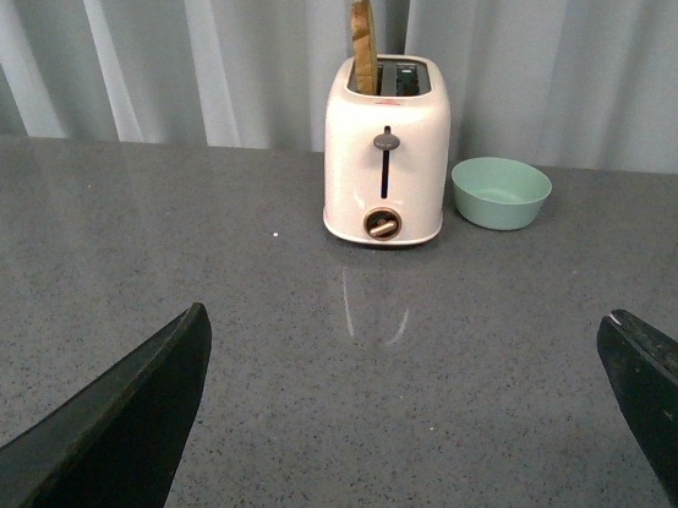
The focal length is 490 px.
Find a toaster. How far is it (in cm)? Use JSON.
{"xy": [388, 137], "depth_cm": 44.9}
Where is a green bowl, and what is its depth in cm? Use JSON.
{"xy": [508, 183], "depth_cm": 65.1}
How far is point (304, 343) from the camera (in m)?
0.426
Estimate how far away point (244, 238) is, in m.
0.568
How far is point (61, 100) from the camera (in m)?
0.772
